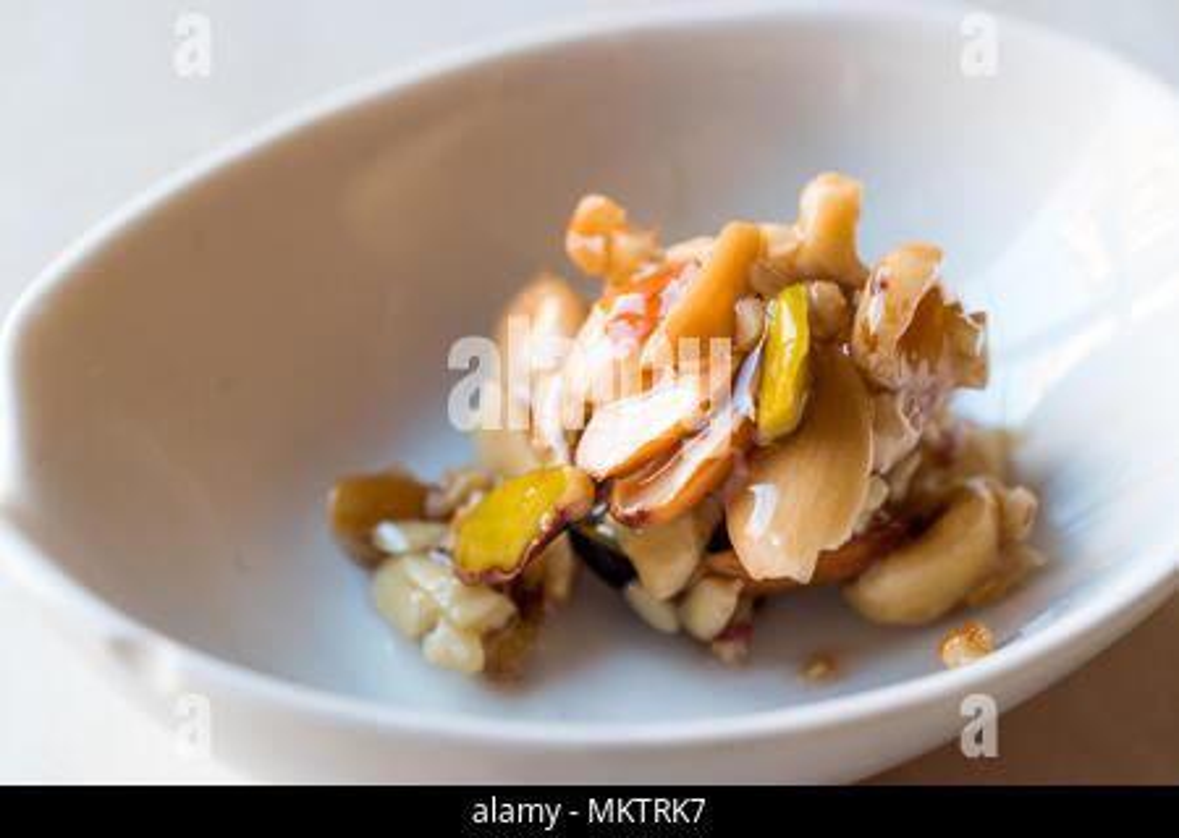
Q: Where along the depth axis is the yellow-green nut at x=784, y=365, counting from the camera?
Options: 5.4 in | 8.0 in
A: 8.0 in
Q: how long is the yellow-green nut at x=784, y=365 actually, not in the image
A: 0.6 in
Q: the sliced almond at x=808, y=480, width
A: 0.4 in
